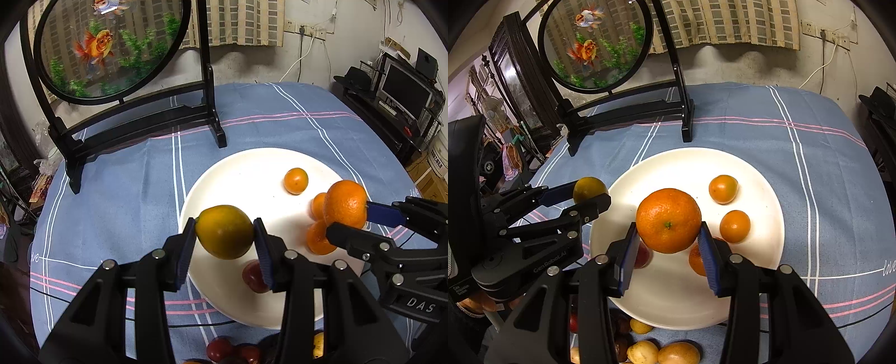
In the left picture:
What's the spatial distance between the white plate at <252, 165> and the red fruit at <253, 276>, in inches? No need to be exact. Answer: Best guess: 6 in.
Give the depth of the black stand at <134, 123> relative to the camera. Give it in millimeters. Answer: It's about 305 mm away.
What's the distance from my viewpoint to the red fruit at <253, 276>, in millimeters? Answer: Roughly 150 mm from the viewpoint.
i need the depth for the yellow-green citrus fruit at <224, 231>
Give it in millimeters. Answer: Somewhere near 102 mm.
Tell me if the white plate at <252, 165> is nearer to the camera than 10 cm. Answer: no
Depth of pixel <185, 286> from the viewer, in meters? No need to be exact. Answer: Roughly 0.17 m.
